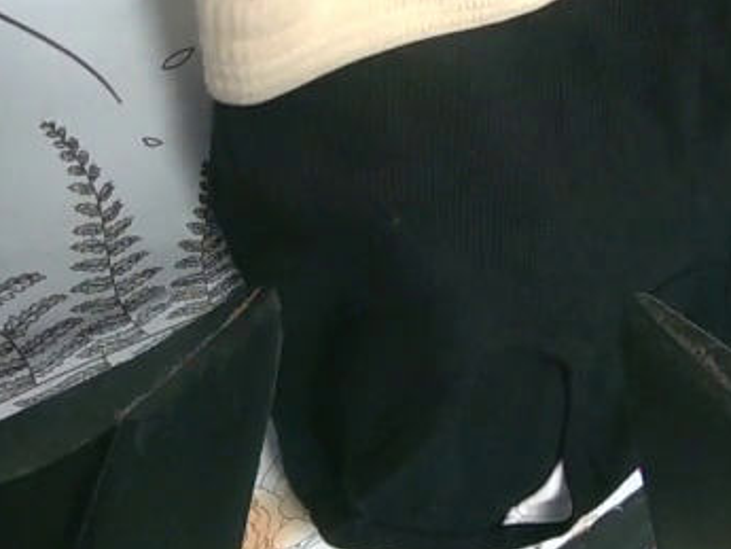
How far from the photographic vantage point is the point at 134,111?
0.447ft

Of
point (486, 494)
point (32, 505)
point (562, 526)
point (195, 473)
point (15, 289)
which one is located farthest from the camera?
point (562, 526)

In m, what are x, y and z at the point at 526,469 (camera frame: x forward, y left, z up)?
(0.269, -0.052, -0.063)

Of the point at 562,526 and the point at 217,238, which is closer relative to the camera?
the point at 217,238

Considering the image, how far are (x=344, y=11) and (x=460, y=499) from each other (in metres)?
0.16

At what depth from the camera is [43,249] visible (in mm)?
140

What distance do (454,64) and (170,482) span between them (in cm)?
10.1

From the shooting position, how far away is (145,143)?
0.14 metres

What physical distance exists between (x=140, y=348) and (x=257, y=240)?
1.18 inches

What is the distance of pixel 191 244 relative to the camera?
0.515 feet

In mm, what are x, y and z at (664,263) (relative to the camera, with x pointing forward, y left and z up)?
(256, -95, 3)

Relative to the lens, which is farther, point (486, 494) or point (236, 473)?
point (486, 494)

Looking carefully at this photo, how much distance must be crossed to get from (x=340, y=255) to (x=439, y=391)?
5.7 centimetres

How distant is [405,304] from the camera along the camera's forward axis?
0.625 feet

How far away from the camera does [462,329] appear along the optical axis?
20.6cm

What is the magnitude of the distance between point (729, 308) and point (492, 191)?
0.15 m

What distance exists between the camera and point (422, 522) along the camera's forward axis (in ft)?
0.81

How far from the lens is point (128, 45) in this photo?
0.13 m

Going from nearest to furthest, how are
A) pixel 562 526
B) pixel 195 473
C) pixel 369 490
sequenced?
pixel 195 473 < pixel 369 490 < pixel 562 526

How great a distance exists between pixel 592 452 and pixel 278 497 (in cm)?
12.4

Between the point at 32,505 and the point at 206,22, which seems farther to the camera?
the point at 206,22

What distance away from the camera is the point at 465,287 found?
199 millimetres

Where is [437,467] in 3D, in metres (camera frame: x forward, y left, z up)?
(0.233, -0.020, -0.053)
